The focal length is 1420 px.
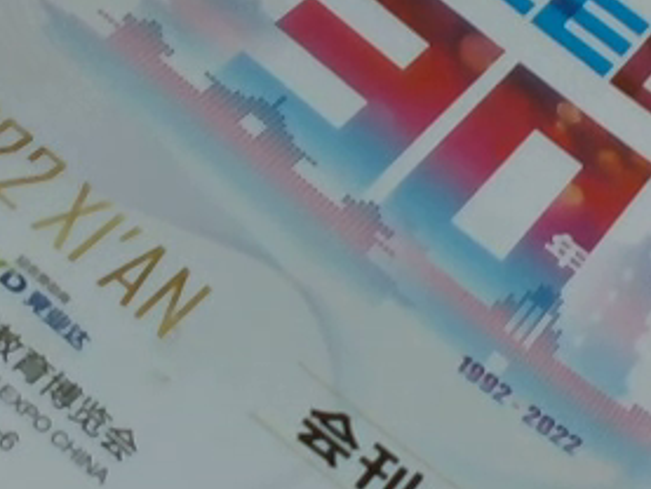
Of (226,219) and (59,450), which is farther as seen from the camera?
(226,219)

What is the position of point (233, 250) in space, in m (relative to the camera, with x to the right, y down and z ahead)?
(-0.020, 0.001, 0.319)

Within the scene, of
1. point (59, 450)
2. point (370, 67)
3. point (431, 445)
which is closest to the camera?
point (59, 450)

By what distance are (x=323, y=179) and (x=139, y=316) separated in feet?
0.212

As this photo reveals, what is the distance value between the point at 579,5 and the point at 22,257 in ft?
0.637

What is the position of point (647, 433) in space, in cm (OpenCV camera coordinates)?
(7.5, 4.4, 33.5)

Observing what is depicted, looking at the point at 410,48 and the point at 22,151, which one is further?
the point at 410,48

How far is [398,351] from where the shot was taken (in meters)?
0.321

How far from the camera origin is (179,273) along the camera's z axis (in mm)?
310

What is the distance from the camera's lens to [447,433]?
313 millimetres

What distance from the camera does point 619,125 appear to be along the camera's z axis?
1.295 feet

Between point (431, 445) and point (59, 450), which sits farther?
point (431, 445)

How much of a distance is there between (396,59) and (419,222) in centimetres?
5.2

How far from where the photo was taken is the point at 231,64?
0.353 meters

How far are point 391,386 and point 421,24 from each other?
0.381 feet

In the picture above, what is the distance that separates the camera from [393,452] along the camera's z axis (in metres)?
0.305

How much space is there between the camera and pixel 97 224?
309 mm

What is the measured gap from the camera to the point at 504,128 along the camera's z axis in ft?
1.235

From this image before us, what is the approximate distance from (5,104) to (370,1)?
0.364ft

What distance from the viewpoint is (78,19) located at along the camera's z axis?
0.344 m

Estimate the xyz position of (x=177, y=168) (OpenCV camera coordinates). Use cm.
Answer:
(-3.4, -1.7, 32.7)

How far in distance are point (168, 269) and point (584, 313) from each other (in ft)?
0.346

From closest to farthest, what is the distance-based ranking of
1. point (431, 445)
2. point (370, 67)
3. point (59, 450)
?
1. point (59, 450)
2. point (431, 445)
3. point (370, 67)
